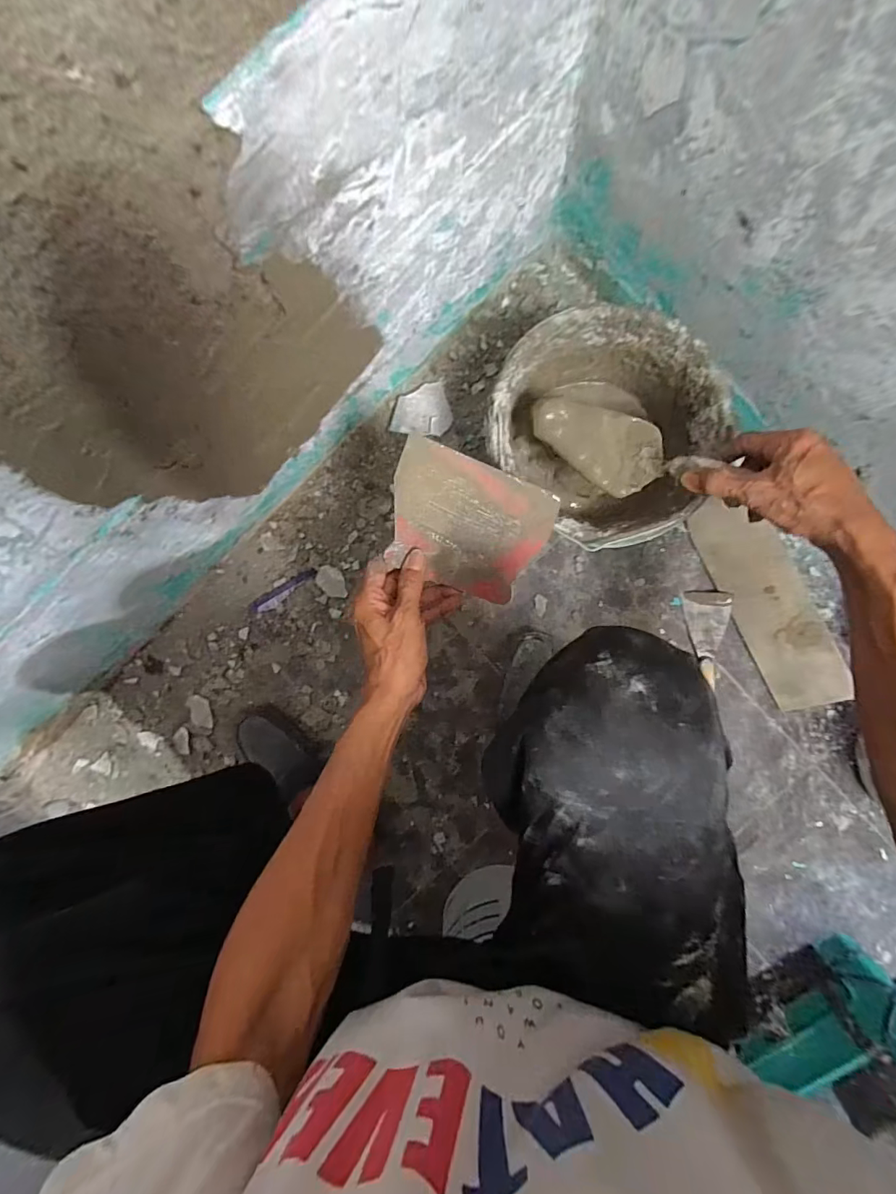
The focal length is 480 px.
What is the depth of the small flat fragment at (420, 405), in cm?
73.1
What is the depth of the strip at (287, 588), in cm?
74.0
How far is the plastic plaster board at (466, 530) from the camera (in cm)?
49.2
